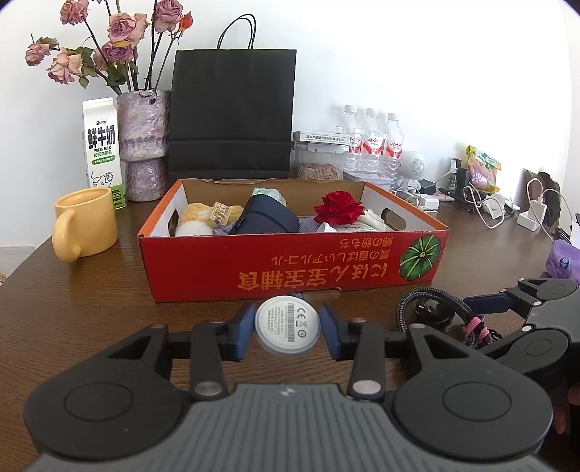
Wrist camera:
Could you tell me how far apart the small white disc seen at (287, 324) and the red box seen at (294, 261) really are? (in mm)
121
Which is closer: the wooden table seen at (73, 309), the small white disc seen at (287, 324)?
small white disc
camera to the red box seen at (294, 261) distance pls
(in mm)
246
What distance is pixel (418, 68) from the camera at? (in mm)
604
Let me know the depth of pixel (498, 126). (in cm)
72.4
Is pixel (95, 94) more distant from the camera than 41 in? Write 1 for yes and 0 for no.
0
